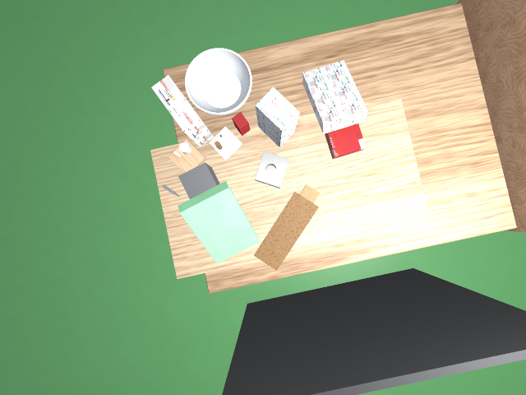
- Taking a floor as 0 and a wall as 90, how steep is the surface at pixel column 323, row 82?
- approximately 21 deg
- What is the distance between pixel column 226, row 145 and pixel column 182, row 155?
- approximately 11.2 centimetres
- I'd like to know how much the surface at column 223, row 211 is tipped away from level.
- approximately 42 deg
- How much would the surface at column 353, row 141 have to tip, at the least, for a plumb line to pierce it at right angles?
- approximately 0 deg
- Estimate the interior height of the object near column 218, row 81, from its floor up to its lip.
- approximately 5.7 centimetres
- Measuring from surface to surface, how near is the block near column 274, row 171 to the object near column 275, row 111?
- approximately 2.6 centimetres
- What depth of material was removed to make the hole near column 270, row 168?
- approximately 3.0 centimetres
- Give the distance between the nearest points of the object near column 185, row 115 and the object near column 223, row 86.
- approximately 0.7 centimetres
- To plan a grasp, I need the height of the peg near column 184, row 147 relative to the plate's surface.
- approximately 3.2 centimetres
